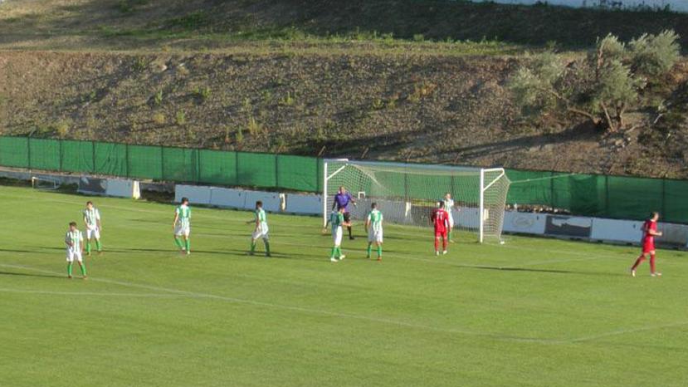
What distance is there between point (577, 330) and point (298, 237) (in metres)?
19.2

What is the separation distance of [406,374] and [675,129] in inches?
1565

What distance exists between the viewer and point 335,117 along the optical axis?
70122 millimetres

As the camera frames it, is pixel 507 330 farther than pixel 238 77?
No

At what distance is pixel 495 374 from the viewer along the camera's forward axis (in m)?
23.4

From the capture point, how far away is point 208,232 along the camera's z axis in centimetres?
4750

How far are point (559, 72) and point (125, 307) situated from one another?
36.5 metres

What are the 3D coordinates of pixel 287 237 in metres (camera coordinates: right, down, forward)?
(-2.14, 1.65, 46.02)

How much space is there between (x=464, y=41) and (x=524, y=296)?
46.4m

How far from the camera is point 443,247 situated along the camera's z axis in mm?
41515

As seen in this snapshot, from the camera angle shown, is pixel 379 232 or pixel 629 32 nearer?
pixel 379 232

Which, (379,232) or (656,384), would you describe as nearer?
(656,384)

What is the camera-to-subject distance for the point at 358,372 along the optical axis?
23645mm

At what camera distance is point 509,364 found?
24.2 meters

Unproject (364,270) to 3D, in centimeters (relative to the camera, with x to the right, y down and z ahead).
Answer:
(64, 236, 3738)

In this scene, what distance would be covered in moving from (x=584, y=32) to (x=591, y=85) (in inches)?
499

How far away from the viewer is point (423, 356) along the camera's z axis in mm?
25090

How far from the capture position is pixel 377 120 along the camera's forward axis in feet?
225

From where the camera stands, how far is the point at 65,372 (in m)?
23.5

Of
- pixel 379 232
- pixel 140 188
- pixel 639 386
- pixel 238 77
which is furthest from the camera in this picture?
pixel 238 77

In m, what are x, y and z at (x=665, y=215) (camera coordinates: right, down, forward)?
(12.68, 0.87, 47.90)

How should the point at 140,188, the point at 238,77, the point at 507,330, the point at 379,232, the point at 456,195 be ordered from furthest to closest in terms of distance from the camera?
the point at 238,77 > the point at 140,188 > the point at 456,195 > the point at 379,232 > the point at 507,330

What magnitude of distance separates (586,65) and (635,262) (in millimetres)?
28274
